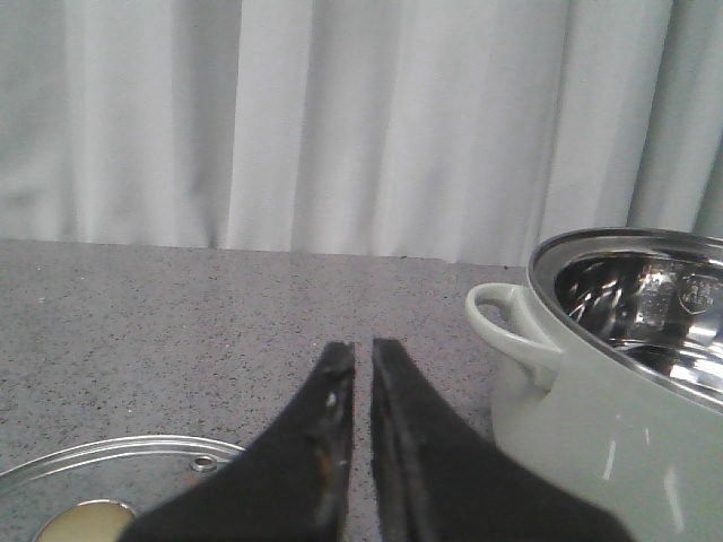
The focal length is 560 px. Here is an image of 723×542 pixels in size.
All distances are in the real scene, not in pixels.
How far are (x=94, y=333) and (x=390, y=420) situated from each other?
467 millimetres

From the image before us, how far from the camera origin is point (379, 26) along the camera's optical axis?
60.7 cm

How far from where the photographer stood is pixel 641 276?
41.5 cm

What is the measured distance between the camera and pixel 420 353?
1.621 feet

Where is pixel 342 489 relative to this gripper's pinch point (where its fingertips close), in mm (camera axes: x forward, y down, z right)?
(-56, -7, -2)

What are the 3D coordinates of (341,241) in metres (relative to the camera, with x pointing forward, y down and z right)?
(0.689, -0.009, -0.026)

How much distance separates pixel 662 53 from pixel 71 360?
0.670m

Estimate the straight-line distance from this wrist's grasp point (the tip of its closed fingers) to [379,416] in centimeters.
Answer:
2.4

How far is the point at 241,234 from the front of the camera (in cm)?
67.7

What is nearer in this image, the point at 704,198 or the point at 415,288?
the point at 415,288

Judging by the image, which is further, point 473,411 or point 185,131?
point 185,131

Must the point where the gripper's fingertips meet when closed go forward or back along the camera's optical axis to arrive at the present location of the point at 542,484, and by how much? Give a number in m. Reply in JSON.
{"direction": "back", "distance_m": 0.054}

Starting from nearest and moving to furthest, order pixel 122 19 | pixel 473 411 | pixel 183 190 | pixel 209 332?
pixel 473 411
pixel 209 332
pixel 122 19
pixel 183 190

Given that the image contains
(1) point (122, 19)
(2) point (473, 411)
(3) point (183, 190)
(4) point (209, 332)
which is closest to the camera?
(2) point (473, 411)

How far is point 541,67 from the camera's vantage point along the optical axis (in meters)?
0.597

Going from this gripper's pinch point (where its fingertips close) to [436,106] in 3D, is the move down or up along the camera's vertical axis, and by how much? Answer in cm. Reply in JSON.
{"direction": "up", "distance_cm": 19.0}

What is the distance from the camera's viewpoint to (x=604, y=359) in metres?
0.255

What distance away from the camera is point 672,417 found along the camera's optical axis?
0.766ft

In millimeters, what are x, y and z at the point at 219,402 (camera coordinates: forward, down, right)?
(412, 114, -105)

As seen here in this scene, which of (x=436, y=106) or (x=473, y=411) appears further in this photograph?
(x=436, y=106)

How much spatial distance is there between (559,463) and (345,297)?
1.076 feet

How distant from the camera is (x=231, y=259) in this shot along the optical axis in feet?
2.129

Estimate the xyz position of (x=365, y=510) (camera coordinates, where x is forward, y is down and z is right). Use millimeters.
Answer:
(333, 156, 2)

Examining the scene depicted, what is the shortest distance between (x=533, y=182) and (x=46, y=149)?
1.822ft

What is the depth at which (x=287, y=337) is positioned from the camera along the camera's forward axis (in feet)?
1.648

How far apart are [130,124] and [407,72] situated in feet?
1.020

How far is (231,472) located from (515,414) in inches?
11.12
